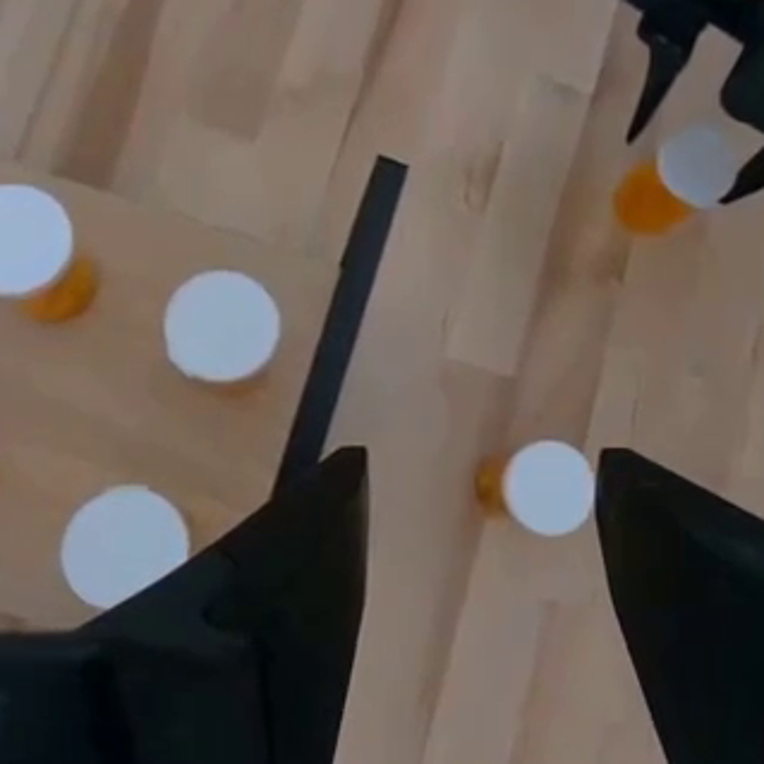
(1) gripper aperture needed for the orange bottle at (x=674, y=188)?
[A] 0.090 m
[B] 0.042 m
Solution: B
(2) How much does the orange bottle at (x=674, y=188) measure along its longest side?
[A] 0.336 m
[B] 0.718 m
[C] 0.073 m
[D] 0.157 m
Solution: C
(3) the orange bottle at (x=674, y=188) or the white cap at (x=125, y=530) nearer to camera
[A] the white cap
[B] the orange bottle
Solution: A
